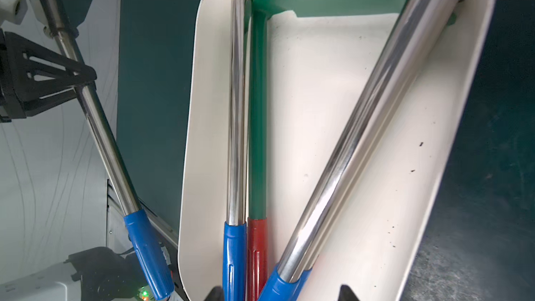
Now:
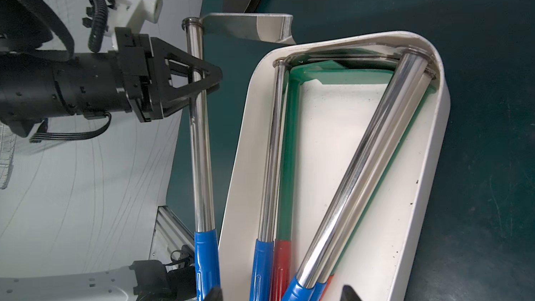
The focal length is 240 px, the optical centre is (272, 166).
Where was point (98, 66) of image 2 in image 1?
moved
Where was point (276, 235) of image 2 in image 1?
[249, 214]
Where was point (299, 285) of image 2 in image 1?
[281, 280]
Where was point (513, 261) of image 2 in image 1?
[533, 235]
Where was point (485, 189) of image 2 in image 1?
[508, 151]
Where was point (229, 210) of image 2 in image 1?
[188, 189]
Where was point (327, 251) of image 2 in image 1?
[315, 240]
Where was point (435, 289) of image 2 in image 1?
[437, 267]
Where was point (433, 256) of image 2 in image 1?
[437, 231]
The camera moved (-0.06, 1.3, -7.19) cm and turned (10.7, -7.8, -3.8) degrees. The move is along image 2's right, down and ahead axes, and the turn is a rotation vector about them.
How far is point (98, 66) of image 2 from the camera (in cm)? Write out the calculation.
Match in image 1: it moved, so can't triangulate
Depth by eye: about 22.5 cm
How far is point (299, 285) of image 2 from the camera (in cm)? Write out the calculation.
Match in image 1: (281, 280)
Lens distortion: small, but non-square pixels can throw off triangulation
Depth by eye: about 26.4 cm
